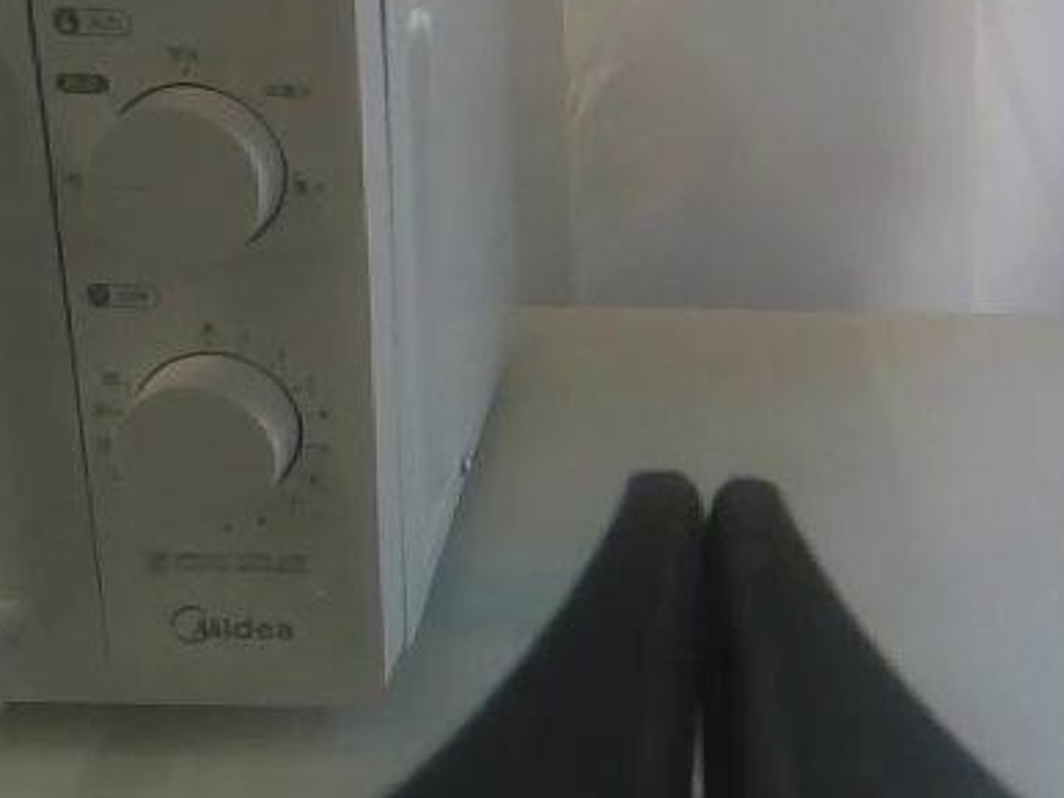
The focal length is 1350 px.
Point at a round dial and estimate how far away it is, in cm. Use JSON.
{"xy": [185, 180], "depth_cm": 33.3}
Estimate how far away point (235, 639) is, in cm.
40.7
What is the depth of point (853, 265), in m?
0.80
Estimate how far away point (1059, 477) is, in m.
0.60
